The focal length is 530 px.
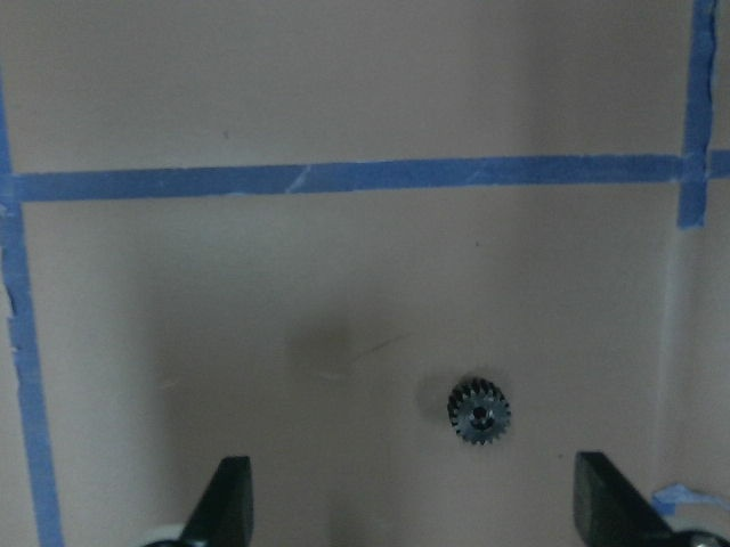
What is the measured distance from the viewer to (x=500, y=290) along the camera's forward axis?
19.3 centimetres

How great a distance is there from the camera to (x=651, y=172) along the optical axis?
0.611ft

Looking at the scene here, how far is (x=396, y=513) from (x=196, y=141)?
6.26 inches

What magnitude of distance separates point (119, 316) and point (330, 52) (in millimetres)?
120

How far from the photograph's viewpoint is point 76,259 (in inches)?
7.44

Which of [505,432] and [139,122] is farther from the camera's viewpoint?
[505,432]

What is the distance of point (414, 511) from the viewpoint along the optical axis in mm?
209

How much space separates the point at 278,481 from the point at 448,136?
0.14 metres

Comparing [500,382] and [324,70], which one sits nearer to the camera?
[324,70]

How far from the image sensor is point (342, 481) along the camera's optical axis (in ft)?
0.68

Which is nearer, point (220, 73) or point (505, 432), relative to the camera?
point (220, 73)

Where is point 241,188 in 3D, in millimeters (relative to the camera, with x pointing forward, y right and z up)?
(185, -44, 31)

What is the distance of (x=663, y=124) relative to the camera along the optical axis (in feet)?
0.60

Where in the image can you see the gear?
(477,410)

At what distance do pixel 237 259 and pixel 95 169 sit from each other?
57mm

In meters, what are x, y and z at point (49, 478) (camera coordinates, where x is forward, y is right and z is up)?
(0.204, -0.123, -0.079)

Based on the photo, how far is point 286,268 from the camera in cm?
19.1

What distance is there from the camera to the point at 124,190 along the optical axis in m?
0.18
